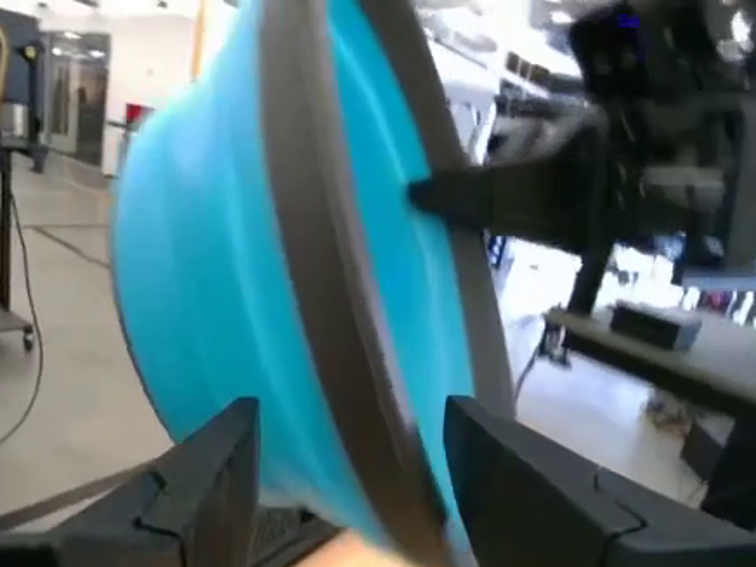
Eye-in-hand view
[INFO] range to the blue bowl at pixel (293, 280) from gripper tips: 3.0 cm
